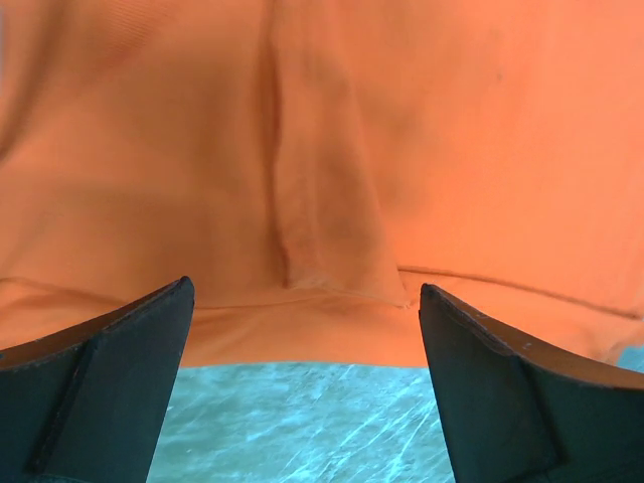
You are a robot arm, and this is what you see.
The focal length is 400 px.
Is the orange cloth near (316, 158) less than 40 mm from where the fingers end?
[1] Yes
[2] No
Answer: 2
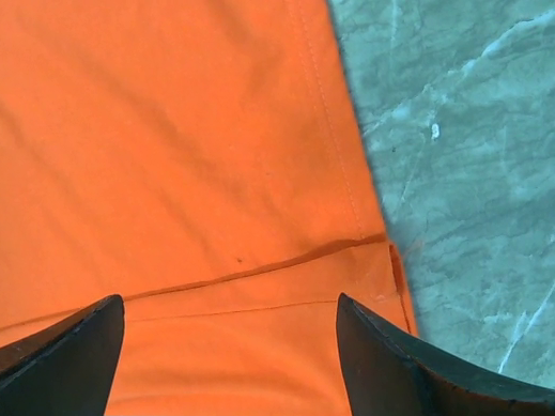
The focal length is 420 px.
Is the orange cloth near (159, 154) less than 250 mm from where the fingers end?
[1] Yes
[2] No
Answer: 1
